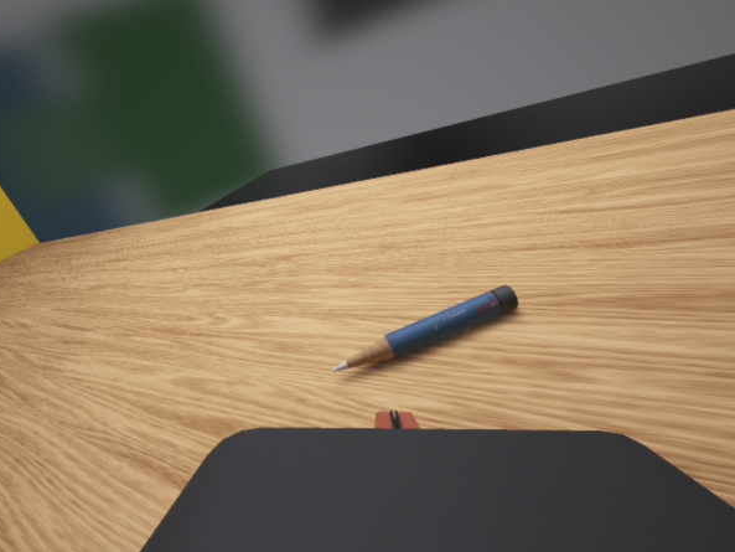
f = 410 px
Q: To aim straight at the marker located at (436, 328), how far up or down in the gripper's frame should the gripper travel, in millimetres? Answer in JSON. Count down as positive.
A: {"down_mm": -25}
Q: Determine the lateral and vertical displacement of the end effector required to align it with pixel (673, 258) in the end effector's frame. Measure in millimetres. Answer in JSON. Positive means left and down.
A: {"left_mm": -131, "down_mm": -56}
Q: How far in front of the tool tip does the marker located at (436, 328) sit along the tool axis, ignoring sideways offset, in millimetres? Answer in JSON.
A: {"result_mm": 41}
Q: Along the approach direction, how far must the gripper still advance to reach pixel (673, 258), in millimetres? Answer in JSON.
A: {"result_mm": 47}
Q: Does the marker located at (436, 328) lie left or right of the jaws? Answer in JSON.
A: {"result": "right"}
